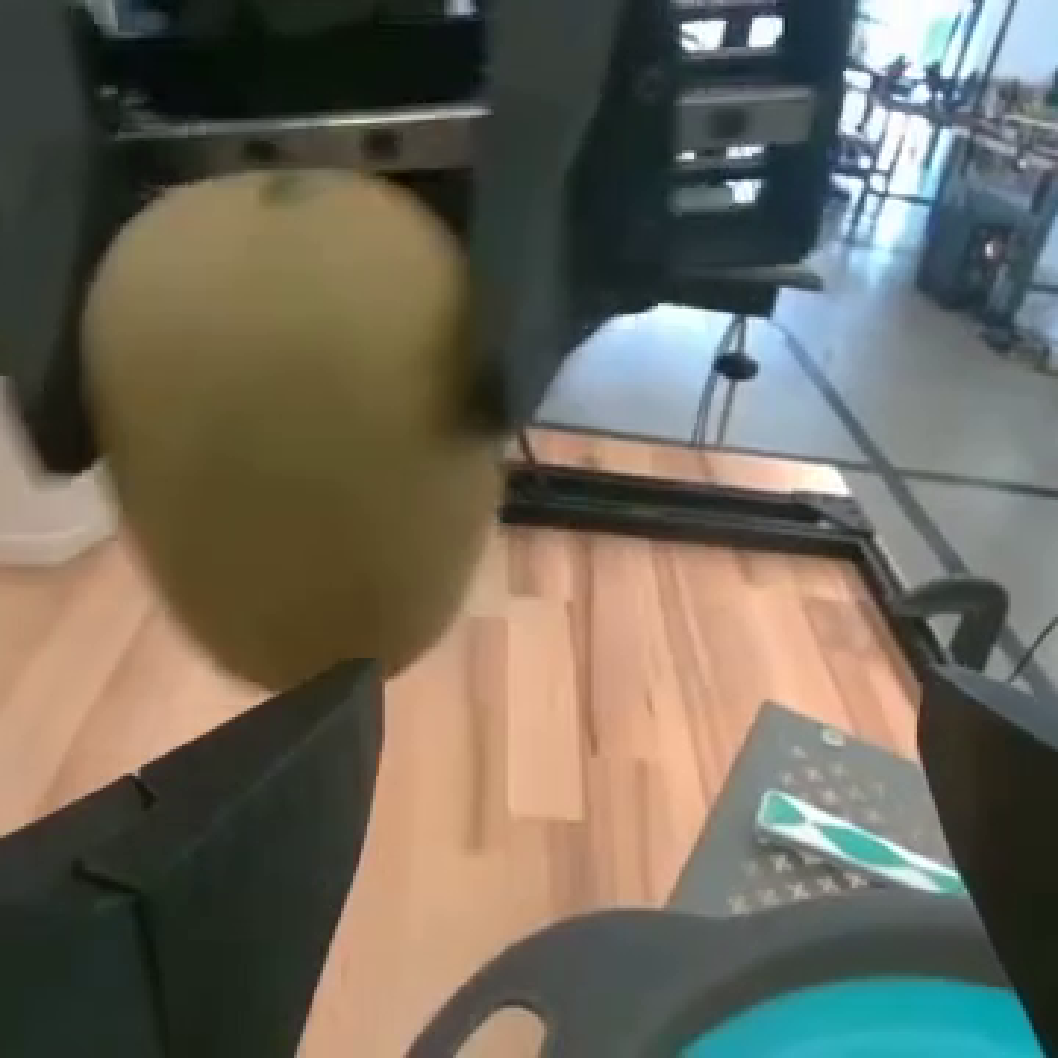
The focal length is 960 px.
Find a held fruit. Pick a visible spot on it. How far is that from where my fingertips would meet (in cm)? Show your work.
Where the fingertips would meet: pixel (672, 697), depth ≈ 10.9 cm
Held fruit: pixel (280, 412), depth ≈ 10.4 cm
Forward = object depth - fingertip depth = 10.4 - 10.9 = -0.5 cm
Right of the fingertips ≈ -4.3 cm
Down from the fingertips ≈ -3.2 cm
Distance = sqrt(forward^2 + right^2 + down^2) = sqrt((-0.5)^2 + (-4.3)^2 + (-3.2)^2) = 5.4 cm
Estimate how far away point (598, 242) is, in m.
0.162
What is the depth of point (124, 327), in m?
0.104
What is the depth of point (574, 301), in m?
0.154
